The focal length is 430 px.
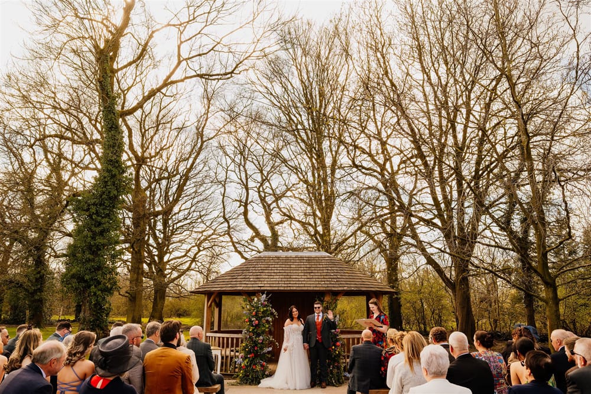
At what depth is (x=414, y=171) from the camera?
11625 millimetres

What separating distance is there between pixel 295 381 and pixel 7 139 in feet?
48.4

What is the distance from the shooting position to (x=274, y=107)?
864 inches

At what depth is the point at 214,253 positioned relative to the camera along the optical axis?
23375 mm

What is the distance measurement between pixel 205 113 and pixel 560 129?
787 inches

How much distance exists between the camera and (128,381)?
4.30 metres

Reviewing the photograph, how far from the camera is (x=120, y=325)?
6.67 metres

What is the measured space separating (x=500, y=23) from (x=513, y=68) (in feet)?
3.57

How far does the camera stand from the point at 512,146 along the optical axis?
37.6 feet

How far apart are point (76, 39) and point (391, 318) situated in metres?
19.8

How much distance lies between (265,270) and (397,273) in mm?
9742

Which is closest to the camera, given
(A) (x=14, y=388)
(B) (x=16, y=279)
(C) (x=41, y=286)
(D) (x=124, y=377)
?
(A) (x=14, y=388)

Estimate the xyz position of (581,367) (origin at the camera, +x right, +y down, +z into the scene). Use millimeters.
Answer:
(2808, 1672, 4254)

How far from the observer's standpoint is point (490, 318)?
2259 centimetres

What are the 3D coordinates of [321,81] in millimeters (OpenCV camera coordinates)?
(1266, -5548, 20844)

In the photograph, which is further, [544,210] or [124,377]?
[544,210]

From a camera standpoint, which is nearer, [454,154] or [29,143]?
[454,154]

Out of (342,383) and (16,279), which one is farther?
(16,279)

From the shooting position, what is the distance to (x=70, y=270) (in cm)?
1670

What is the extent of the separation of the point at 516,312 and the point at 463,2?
16.0 meters

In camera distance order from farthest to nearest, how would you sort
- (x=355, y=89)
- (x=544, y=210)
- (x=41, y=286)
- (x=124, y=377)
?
(x=41, y=286)
(x=355, y=89)
(x=544, y=210)
(x=124, y=377)

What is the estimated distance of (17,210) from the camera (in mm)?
16562

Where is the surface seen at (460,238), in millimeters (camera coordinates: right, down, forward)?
(4253, 1084, 11188)
